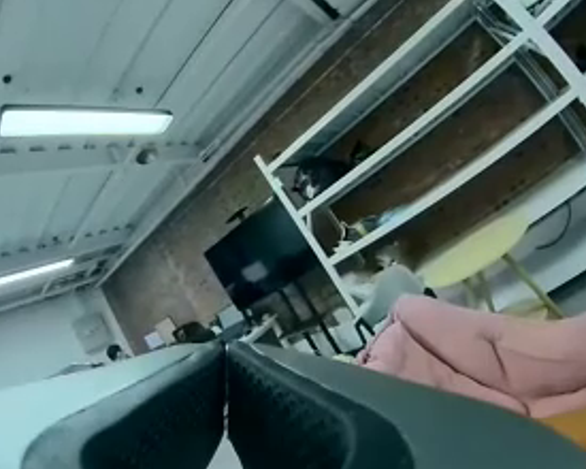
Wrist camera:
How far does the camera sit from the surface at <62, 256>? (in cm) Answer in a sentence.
The distance between the camera and the surface at <62, 256> comes out to 367 cm.
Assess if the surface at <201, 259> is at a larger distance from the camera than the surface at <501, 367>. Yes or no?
Yes.
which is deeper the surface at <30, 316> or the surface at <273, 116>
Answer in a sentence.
Between the surface at <30, 316> and the surface at <273, 116>, the one lying at greater depth is the surface at <30, 316>.
